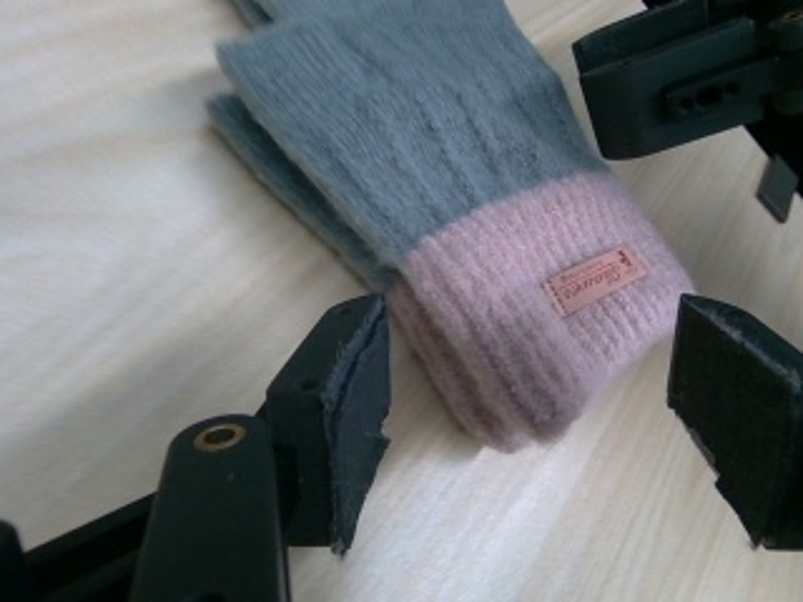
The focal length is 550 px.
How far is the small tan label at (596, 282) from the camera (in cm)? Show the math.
Actual span ≈ 1.1 cm
Opposite edges: (586, 262), (604, 298)
Span in the image = √((604 − 586)² + (298 − 262)²) = 40 px
Distance = focal length × actual span ÷ span in the image = 550 × 1.1 ÷ 40 = 15.1 cm
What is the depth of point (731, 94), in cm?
12.7
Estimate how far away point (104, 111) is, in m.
0.127
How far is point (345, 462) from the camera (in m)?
0.076
